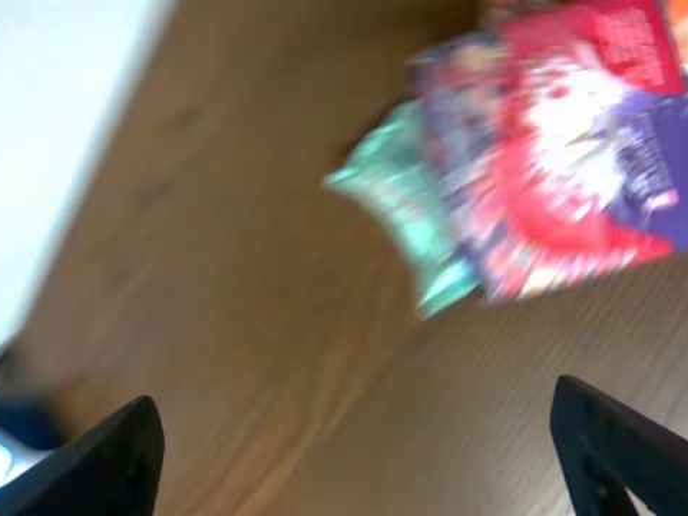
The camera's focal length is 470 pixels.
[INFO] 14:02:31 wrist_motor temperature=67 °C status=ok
So how far away from us is the green packet located at (412, 215) in this picture in inches? Use a full sentence.
Answer:
The distance between the camera and the green packet located at (412, 215) comes out to 11.2 inches.
What is the distance between the camera and pixel (76, 158) in inches? Use a full sentence.
Answer:
The distance between the camera and pixel (76, 158) comes out to 17.1 inches.
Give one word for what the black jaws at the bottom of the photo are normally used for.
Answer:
Grasping
Need the closer of pixel (427, 172) and pixel (526, 273) to the camera. Use a full sentence.
Answer:
Of pixel (427, 172) and pixel (526, 273), the one in front from the camera's view is pixel (526, 273).
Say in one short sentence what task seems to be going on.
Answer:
The gripper seems to be moving over a wooden surface to pick up or sort small packets.
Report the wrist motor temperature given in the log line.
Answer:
67 °C
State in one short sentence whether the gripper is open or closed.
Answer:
The gripper is open.
